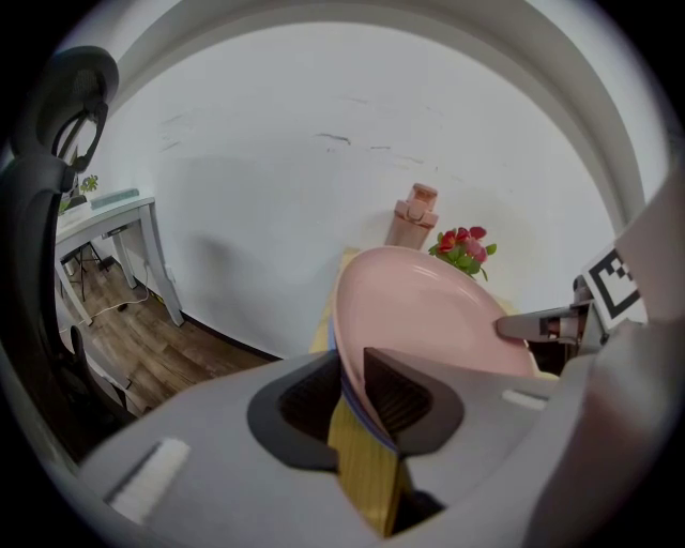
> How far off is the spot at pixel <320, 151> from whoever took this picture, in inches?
12.2 in.
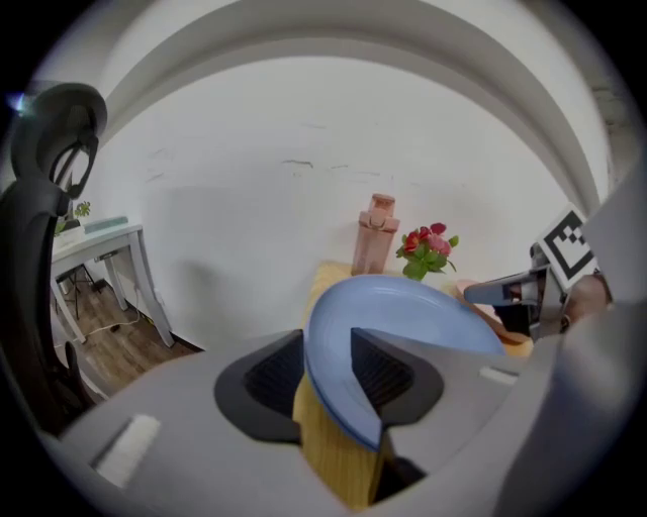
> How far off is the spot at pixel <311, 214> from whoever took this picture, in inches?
15.0 in.
